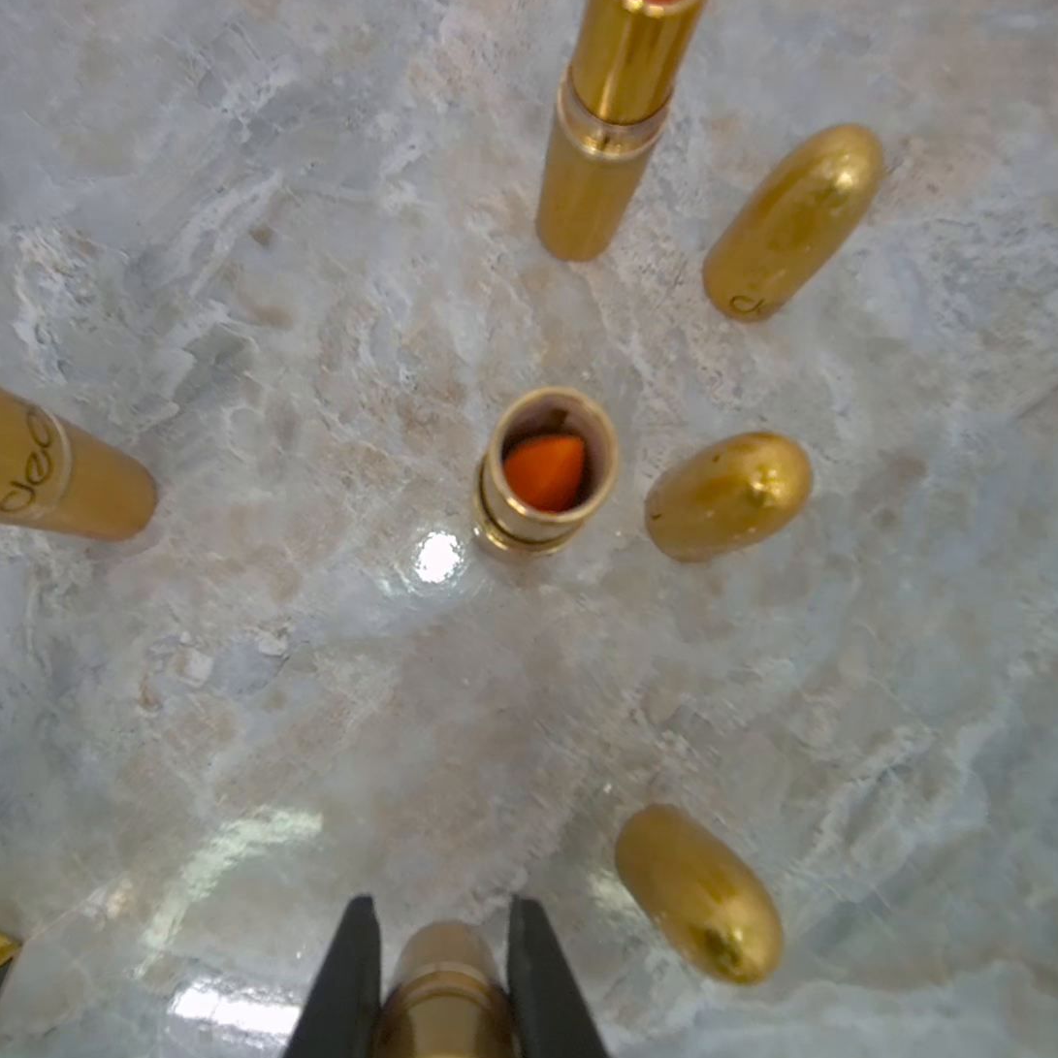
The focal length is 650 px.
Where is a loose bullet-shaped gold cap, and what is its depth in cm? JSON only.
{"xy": [696, 891], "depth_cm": 10.3}
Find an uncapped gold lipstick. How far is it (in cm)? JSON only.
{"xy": [444, 1017], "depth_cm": 7.0}
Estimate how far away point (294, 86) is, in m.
0.150
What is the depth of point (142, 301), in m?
0.146
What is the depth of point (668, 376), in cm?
14.3
